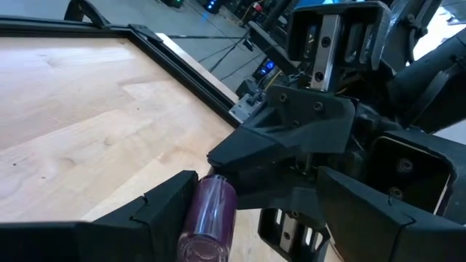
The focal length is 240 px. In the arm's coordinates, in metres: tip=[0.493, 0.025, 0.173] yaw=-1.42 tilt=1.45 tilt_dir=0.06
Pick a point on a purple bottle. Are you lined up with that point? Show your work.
Purple bottle: pixel (204, 241)
Going straight down, the gripper lands at: (236, 195)
Offset right in the image: about -0.018 m
Offset up in the image: about -0.039 m
Image right, in the arm's axes = (cos(yaw), sin(yaw)) = (cos(-1.42), sin(-1.42)) = (0.150, -0.989)
Image up, in the arm's axes = (-sin(yaw), cos(yaw)) = (0.989, 0.150)
Move = offset right * image right + offset up * image up = -0.018 * (0.150, -0.989) + (-0.039) * (0.989, 0.150) = (-0.041, 0.012) m
New position = tip + move = (0.493, 0.025) + (-0.041, 0.012) = (0.452, 0.037) m
Distance to move = sqrt((-0.041)^2 + 0.012^2) = 0.043 m
Lined up (within 0.02 m)? 0.043 >= 0.02, so no
